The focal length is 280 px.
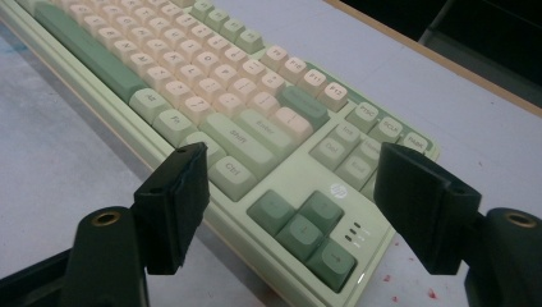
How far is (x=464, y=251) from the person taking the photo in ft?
0.23

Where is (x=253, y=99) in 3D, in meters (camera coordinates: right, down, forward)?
(-0.011, -0.036, 0.186)

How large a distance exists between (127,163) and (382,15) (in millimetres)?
1772

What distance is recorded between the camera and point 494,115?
12.49 inches

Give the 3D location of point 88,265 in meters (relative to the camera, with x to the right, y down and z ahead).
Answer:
(-0.035, 0.022, 0.053)

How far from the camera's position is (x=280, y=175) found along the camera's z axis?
0.16m

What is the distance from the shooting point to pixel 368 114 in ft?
0.63

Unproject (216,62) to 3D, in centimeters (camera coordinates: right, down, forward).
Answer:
(-3.9, -6.7, 20.3)

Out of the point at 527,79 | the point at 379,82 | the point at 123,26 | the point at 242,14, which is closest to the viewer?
the point at 123,26

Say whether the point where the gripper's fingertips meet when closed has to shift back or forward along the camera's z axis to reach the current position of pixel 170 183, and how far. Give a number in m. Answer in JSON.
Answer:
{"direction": "back", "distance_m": 0.041}

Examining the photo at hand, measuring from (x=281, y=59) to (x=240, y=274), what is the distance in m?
0.15

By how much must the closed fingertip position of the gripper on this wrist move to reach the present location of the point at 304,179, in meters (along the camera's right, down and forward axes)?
(0.011, 0.009, 0.049)

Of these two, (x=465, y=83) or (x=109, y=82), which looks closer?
(x=109, y=82)

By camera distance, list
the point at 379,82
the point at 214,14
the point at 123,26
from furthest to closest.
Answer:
the point at 379,82
the point at 214,14
the point at 123,26

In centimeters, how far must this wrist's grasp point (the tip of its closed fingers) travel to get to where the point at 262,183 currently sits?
4.5

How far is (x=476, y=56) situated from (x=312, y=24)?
1.39 m

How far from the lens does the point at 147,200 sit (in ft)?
0.22

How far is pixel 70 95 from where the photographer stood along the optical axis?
0.19 metres

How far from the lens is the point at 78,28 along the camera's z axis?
19.8cm

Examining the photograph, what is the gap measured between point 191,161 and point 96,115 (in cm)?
13.5

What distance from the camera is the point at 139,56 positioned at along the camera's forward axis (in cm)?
19.0

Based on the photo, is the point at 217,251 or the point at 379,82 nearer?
the point at 217,251

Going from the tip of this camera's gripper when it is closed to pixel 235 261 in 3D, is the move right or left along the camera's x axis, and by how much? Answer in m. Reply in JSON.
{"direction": "left", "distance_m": 0.027}

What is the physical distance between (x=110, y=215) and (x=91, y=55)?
15.9 centimetres

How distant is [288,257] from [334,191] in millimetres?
49

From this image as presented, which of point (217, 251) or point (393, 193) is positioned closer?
point (393, 193)

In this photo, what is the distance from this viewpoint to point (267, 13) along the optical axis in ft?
1.17
